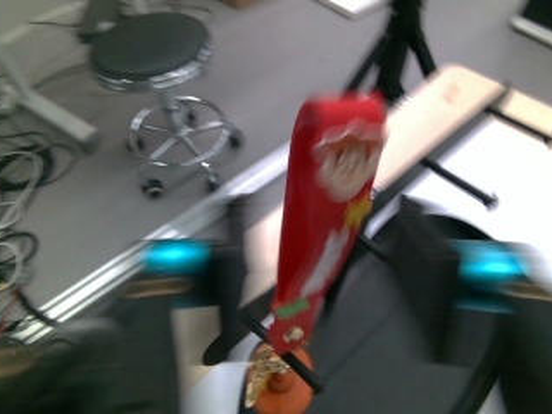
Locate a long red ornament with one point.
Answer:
[325, 207]

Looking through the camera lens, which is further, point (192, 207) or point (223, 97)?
point (223, 97)

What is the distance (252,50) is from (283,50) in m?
0.14

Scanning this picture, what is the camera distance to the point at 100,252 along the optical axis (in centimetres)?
109.1

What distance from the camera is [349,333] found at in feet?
1.11

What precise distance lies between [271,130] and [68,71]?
95.5 cm

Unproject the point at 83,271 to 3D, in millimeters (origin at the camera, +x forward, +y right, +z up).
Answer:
(1056, -540, -182)

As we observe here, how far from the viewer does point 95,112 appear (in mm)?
1445

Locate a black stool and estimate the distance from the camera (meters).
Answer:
[147, 43], 0.993 meters

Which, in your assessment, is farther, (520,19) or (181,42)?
(520,19)

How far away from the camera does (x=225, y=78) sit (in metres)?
1.56

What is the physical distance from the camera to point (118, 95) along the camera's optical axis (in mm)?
1511

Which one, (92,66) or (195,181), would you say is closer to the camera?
(92,66)

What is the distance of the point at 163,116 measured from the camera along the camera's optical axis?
1.36 m

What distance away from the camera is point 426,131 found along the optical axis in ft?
1.67

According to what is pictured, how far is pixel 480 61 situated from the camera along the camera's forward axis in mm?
1595

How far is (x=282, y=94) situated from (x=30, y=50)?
118.8cm

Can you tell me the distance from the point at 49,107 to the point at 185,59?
2.371 feet

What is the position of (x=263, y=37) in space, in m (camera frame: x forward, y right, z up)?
(1.752, -0.060, 0.801)
